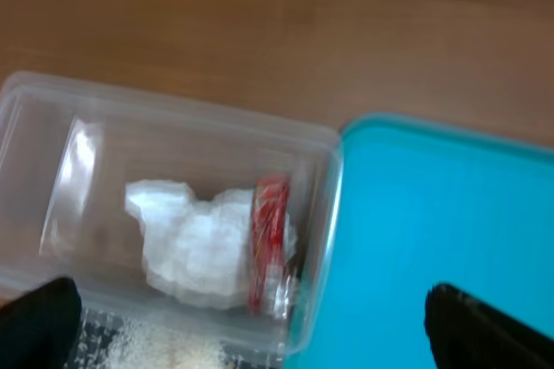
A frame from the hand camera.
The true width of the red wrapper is 1.3 in.
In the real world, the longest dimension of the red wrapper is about 5.3 in.
